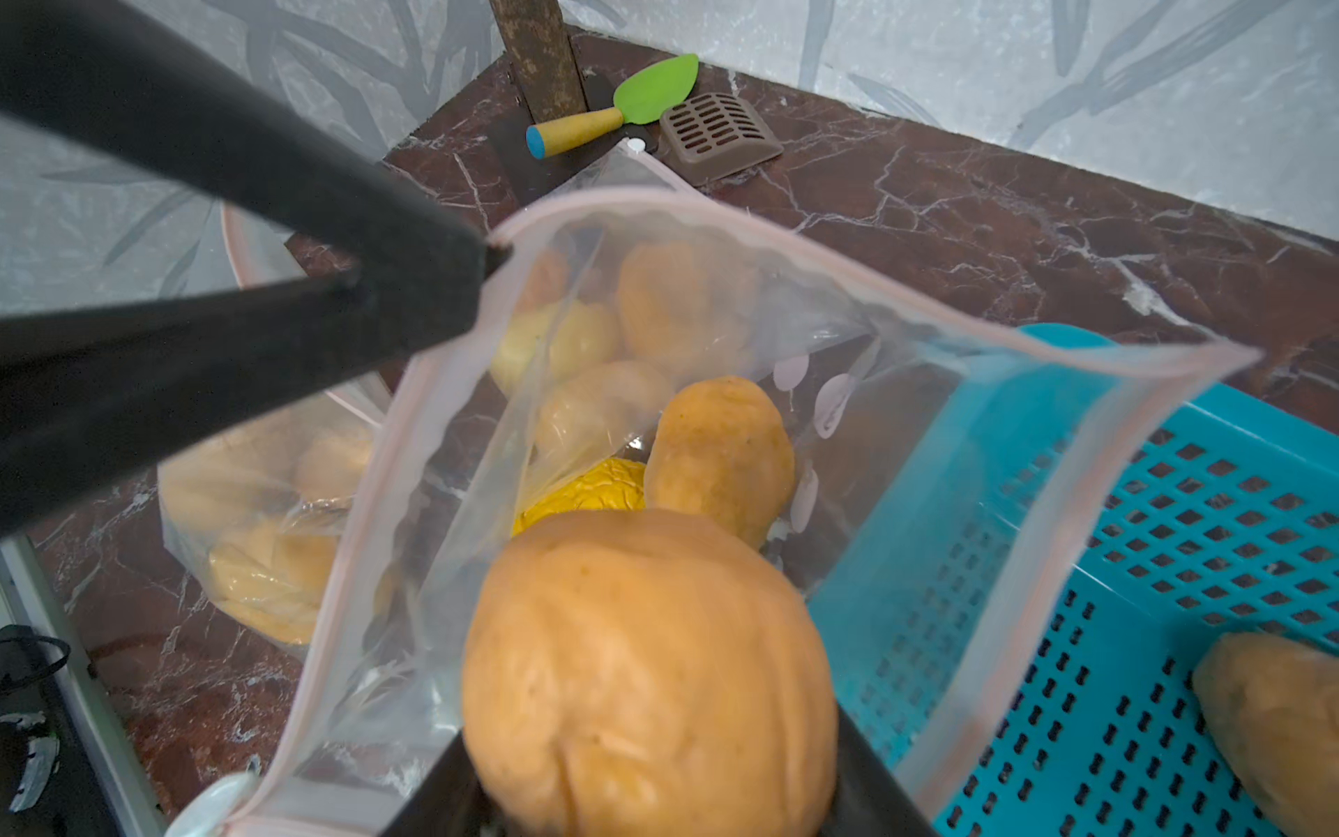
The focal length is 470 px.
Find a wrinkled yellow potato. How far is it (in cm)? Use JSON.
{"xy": [648, 699], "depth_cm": 5.4}
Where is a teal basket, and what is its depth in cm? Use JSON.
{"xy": [1211, 553], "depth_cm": 20.9}
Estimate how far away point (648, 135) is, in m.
0.460
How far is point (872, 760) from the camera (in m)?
0.069
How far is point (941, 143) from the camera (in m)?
0.406
